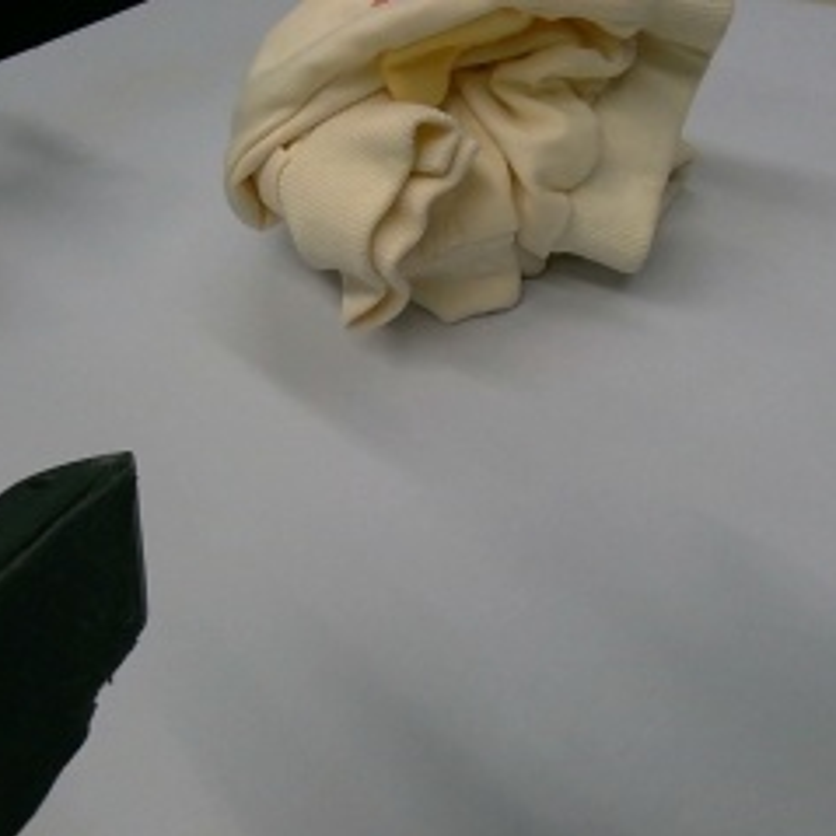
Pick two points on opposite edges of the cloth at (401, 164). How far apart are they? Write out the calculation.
True size ≈ 13.9 cm
Opposite edges: (225, 164), (683, 164)
Size in the image = 683 - 225 = 458 px
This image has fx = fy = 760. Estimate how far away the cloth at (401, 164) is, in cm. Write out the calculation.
Depth = focal length × true size / size in the image = 760 × 13.9 / 458 = 23.1 cm
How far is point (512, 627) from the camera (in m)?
0.174
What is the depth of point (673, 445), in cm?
20.3
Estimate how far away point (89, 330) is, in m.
0.281
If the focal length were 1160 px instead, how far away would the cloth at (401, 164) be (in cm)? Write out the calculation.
Depth = focal length × true size / size in the image = 1160 × 13.9 / 458 = 35.2 cm
